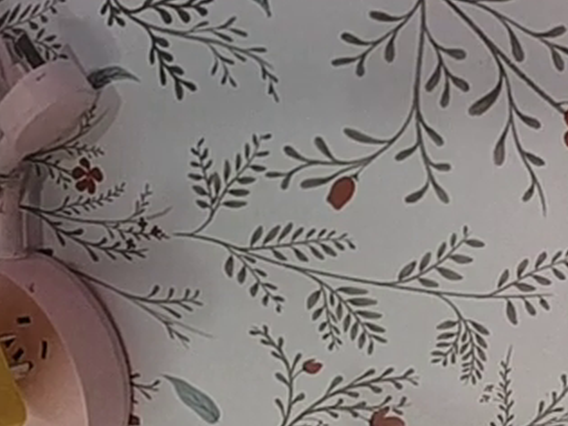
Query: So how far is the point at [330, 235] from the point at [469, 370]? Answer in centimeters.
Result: Approximately 6.2 centimetres
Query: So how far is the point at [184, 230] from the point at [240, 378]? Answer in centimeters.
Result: Approximately 5.7 centimetres
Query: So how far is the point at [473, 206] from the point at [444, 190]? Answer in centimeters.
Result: Approximately 1.0 centimetres
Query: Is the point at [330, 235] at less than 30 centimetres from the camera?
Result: Yes
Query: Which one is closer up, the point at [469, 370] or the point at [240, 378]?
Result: The point at [469, 370]
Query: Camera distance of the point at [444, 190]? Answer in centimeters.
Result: Approximately 18.1 centimetres
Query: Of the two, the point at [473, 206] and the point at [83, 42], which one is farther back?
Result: The point at [83, 42]
